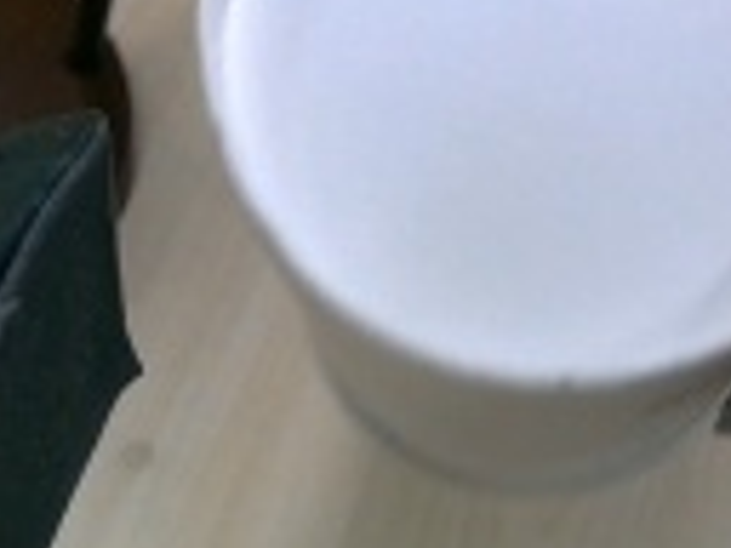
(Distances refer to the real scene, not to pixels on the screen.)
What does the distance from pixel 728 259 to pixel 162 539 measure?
0.17 m

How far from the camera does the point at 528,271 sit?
86 millimetres

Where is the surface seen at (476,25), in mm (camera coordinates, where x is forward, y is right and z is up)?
(89, 8, 18)

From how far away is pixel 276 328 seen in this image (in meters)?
0.26

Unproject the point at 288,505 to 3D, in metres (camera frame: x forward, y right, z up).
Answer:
(0.244, -0.014, -0.043)

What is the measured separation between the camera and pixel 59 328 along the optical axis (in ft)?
0.28

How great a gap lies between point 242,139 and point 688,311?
3.4cm

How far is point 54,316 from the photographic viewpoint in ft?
0.28

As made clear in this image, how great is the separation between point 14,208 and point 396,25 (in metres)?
0.03

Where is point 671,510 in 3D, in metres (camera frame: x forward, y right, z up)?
(0.263, 0.064, -0.049)

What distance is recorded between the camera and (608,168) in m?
0.09

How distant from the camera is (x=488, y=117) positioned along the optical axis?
8.9cm

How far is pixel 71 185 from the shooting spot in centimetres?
8.8

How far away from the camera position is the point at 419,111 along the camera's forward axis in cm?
8.9

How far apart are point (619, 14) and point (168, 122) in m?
0.21

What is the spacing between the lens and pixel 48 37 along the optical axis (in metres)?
0.27

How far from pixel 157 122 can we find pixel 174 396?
6.9 cm
